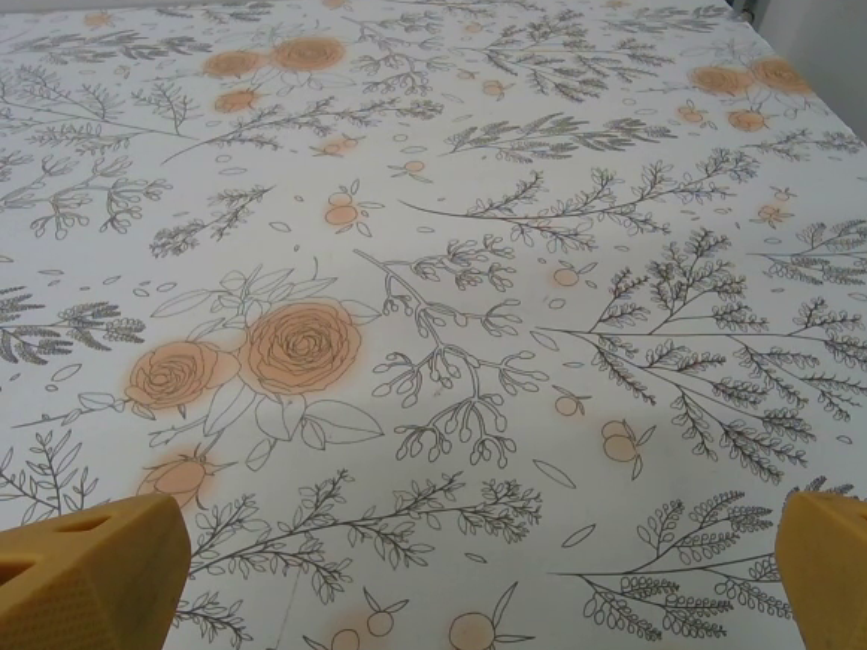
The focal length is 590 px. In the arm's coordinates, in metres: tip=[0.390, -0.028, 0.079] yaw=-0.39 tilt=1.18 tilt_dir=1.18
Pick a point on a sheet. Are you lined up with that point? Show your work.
Sheet: at (479, 303)
Spot straight below the gripper: (482, 627)
Offset right in the picture ≈ -0.001 m
Offset up in the picture ≈ 0.105 m
Picture right, in the arm's axes = (cos(yaw), sin(yaw)) = (cos(-0.39), sin(-0.39)) = (0.925, -0.380)
Picture up, in the arm's axes = (-sin(yaw), cos(yaw)) = (0.380, 0.925)
Move = offset right · picture right + offset up · picture up = -0.001 · (0.925, -0.380) + 0.105 · (0.380, 0.925) = (0.039, 0.098) m
Goal = tip + move = (0.390, -0.028) + (0.039, 0.098) = (0.429, 0.070) m
Distance to move = √(0.039² + 0.098²) = 0.105 m
Lined up (within 0.02 m)? 0.105 ≥ 0.02, so no
